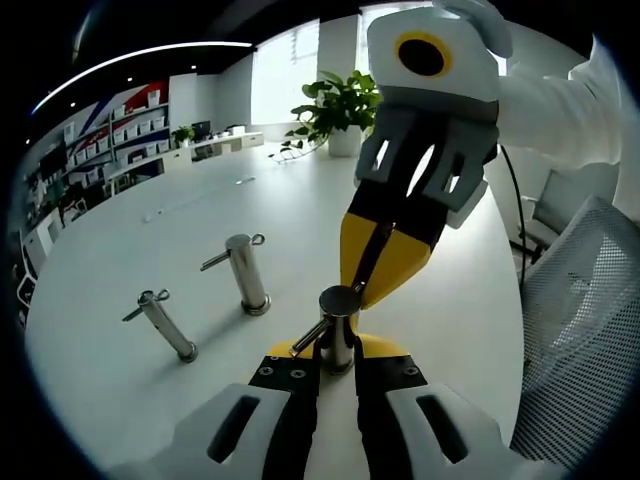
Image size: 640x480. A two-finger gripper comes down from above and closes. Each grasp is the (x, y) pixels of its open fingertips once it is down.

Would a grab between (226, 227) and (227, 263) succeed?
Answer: No

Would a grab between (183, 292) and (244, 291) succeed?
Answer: No

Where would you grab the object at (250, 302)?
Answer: [[209, 270], [215, 318]]

